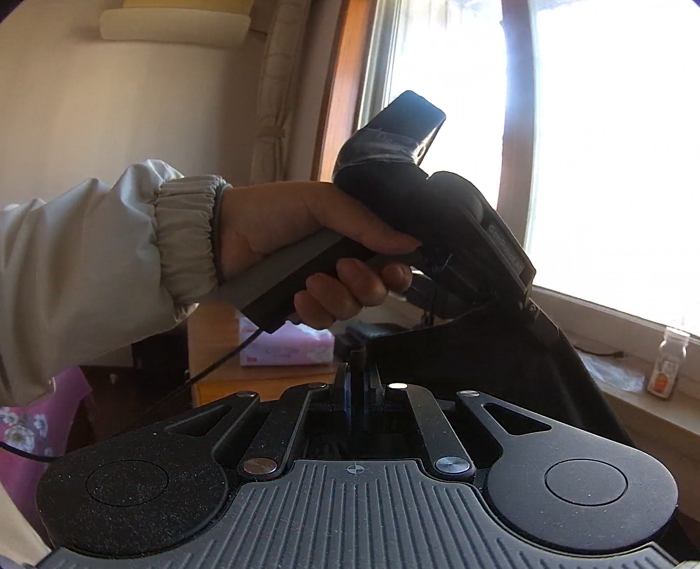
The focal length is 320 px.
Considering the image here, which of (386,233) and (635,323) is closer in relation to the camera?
(386,233)

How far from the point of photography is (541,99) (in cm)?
51.9

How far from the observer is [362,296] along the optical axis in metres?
0.21

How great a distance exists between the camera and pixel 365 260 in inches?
8.42

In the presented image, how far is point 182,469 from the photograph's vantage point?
5.1 cm

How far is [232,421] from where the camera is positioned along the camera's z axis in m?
0.07

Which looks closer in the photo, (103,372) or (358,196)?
(358,196)

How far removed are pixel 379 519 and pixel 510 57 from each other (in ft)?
2.72

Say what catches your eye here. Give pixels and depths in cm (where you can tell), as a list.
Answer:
- black garment [481, 372]
- pink tissue box [285, 346]: 59.5 cm

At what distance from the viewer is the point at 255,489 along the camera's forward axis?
49mm

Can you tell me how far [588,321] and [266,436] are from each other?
1.995 ft

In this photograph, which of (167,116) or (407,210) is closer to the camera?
(407,210)

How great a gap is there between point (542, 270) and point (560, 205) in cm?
13.8

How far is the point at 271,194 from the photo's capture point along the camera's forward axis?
21.6 centimetres

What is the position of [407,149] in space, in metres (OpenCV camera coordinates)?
(0.036, -0.100, 0.214)

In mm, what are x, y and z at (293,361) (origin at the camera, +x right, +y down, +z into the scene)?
(-118, 130, 605)

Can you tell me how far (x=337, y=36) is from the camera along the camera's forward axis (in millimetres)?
978

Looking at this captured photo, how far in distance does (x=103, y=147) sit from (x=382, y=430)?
1980 mm
